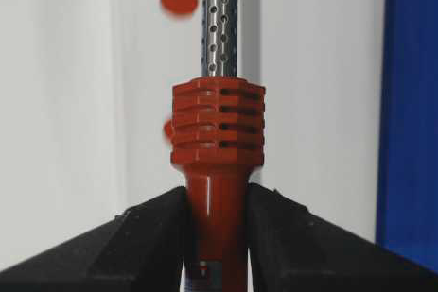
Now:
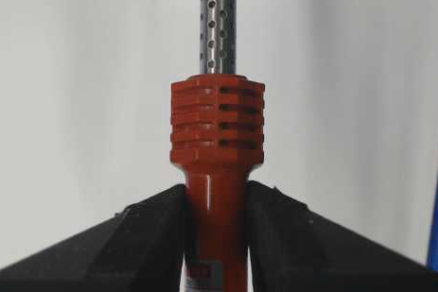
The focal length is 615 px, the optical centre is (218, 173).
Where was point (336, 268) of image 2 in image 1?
on the gripper
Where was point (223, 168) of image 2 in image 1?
moved
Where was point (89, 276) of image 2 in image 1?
on the gripper
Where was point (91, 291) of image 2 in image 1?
on the gripper
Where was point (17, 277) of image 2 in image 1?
on the gripper
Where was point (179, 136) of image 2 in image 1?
on the gripper
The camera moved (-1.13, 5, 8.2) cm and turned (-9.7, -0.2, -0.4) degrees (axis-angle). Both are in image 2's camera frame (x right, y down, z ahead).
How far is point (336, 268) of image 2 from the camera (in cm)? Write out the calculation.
Same point in image 1: it moves with the camera, so can't triangulate
Depth by eye ≈ 8.7 cm
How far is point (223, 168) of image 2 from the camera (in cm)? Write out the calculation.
Same point in image 1: it moved, so can't triangulate
Depth by eye ≈ 15.4 cm
